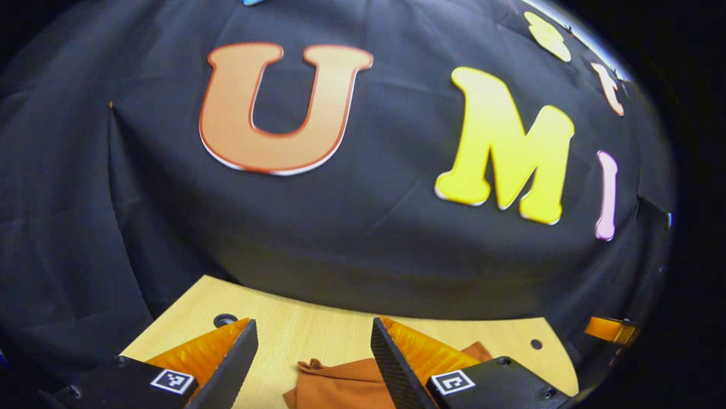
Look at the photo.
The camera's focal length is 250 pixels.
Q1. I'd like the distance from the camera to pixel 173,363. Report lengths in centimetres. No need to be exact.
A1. The camera is 6 cm from pixel 173,363.

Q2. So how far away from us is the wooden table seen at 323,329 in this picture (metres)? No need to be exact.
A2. Depth: 0.46 m.

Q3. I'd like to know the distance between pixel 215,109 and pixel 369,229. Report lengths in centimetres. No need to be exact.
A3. Just about 38 cm.

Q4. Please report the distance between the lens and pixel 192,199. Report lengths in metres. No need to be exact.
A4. 0.40 m, roughly.

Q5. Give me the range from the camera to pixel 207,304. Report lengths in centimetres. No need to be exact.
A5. I'd estimate 42 cm.

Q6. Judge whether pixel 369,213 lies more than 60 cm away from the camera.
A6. no

